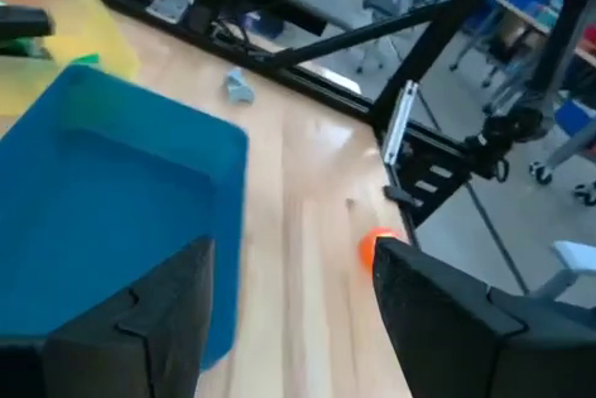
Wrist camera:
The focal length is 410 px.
Query: Distance the end effector must still advance to draw even with the blue tray at (107, 180), in inches?
Result: About 10.4 in.
Query: The blue tray at (107, 180) sits on which side of the fingers, left or right?
Result: Left, that's it.
